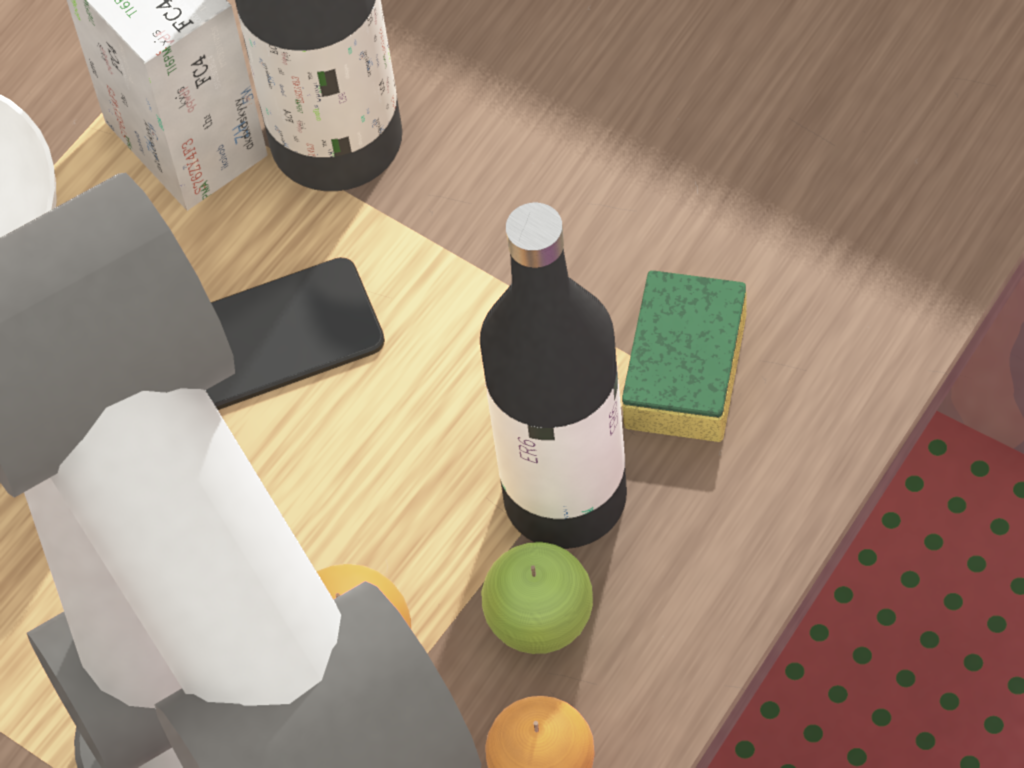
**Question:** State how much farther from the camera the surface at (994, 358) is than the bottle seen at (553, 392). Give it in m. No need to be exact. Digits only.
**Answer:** 0.9

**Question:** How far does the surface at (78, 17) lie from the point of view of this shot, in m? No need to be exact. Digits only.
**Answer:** 2.0

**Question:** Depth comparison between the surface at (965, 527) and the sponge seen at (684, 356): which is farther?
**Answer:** surface at (965, 527)

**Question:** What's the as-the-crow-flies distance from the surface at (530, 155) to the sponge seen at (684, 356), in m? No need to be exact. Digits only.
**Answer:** 0.2

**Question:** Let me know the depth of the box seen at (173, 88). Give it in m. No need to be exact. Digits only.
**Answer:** 2.0

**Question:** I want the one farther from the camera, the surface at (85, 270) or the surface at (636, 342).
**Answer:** surface at (636, 342)

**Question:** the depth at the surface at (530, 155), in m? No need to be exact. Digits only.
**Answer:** 2.1

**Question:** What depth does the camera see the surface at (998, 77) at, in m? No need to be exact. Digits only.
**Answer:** 2.1

